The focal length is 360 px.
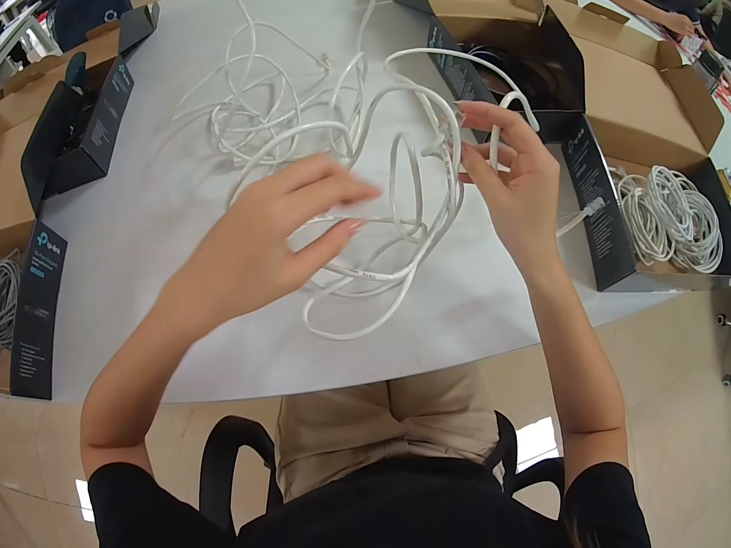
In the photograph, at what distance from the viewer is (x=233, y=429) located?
47.0cm

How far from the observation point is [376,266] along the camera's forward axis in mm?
375

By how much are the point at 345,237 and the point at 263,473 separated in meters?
0.557

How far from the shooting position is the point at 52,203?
1.333ft

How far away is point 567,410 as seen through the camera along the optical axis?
0.991ft

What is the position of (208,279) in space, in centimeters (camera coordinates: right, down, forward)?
(-9.0, 0.4, 19.0)

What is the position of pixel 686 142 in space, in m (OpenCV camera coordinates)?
(0.574, -0.231, 0.406)

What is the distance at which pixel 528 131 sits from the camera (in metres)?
0.221

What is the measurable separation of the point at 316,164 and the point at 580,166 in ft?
1.281

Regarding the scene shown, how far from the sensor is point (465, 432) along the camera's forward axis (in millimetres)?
494

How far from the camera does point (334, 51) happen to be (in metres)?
0.499

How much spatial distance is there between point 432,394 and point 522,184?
390 millimetres

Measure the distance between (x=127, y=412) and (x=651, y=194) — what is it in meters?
0.655

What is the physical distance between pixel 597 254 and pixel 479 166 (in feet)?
0.817

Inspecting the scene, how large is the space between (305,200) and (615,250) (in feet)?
1.187

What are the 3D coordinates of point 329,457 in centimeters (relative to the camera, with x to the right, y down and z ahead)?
(-5.1, 26.5, 46.4)

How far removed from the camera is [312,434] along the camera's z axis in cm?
48.5

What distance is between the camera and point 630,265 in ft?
1.026
